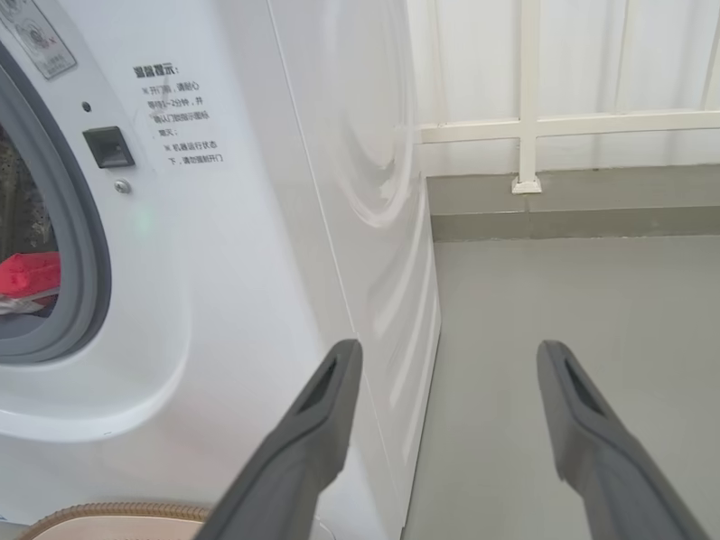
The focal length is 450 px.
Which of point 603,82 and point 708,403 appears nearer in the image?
point 708,403

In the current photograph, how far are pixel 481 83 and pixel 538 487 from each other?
2.640 feet

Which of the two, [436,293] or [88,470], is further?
[436,293]

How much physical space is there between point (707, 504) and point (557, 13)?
89.9 centimetres

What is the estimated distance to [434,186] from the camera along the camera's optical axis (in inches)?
42.30

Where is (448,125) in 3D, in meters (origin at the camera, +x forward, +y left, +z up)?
(0.956, -0.191, 0.314)

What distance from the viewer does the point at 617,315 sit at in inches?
26.89

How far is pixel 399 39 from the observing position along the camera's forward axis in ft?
1.524

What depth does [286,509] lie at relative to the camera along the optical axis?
0.205 feet

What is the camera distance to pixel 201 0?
0.612 feet

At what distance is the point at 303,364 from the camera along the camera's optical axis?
288mm

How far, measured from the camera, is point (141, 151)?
25.2 cm

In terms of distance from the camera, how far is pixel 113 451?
16.00 inches

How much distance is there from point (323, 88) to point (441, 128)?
735mm

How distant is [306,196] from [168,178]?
0.068m

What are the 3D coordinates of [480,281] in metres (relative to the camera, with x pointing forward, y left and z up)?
(0.833, -0.229, -0.022)

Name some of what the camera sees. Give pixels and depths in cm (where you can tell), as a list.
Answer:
- low grey kerb (670, 209): 82.7 cm
- grey rubber ring (84, 282)

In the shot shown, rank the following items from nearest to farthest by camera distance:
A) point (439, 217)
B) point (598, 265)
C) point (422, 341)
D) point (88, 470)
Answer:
point (88, 470) < point (422, 341) < point (598, 265) < point (439, 217)
